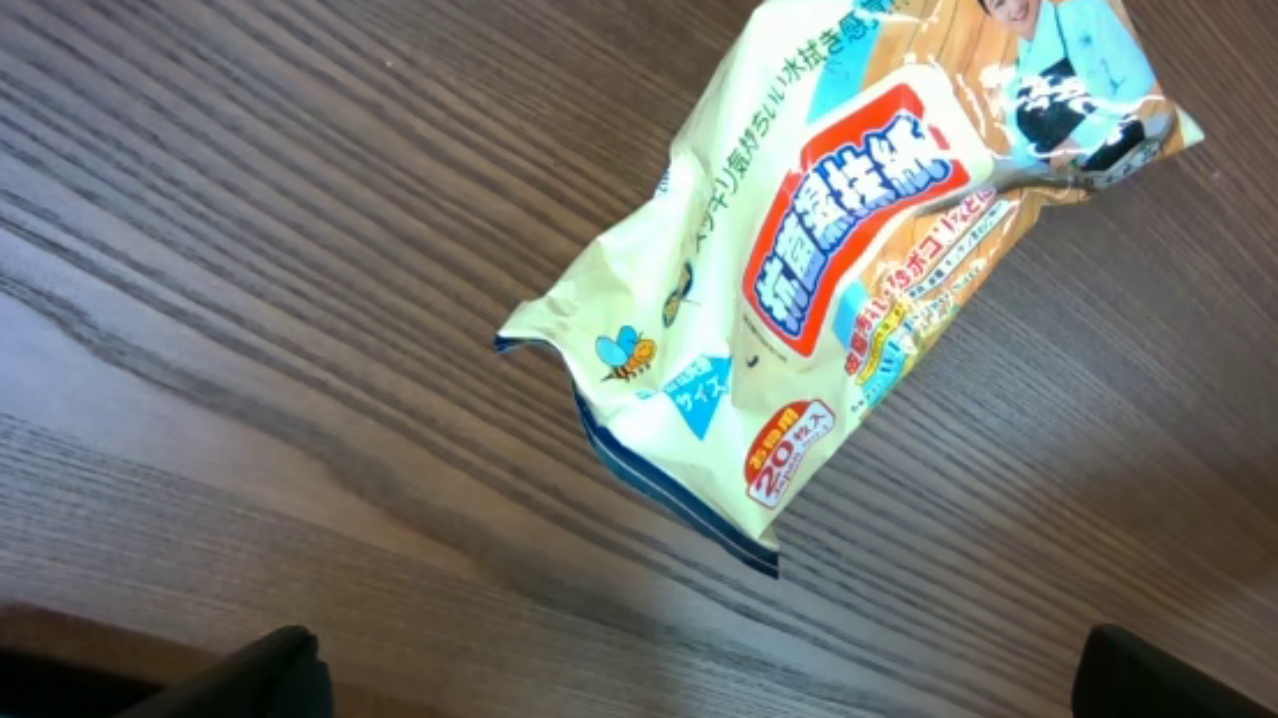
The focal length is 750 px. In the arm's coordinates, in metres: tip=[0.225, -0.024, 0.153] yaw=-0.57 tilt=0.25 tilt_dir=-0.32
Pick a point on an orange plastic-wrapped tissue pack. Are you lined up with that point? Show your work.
Orange plastic-wrapped tissue pack: at (919, 109)
Spot straight below the gripper: (591, 353)
Error right in the picture ≈ 0.093 m
Error up in the picture ≈ 0.064 m
Picture right, in the arm's axes = (cos(yaw), sin(yaw)) = (cos(-0.57), sin(-0.57)) = (0.842, -0.540)
Picture up, in the arm's axes = (-sin(yaw), cos(yaw)) = (0.540, 0.842)
Move = error right × picture right + error up × picture up = 0.093 × (0.842, -0.540) + 0.064 × (0.540, 0.842) = (0.113, 0.004) m
Goal = tip + move = (0.225, -0.024) + (0.113, 0.004) = (0.338, -0.020) m
Distance to move = √(0.113² + 0.004²) = 0.113 m
Lined up (within 0.02 m)? 0.113 ≥ 0.02, so no
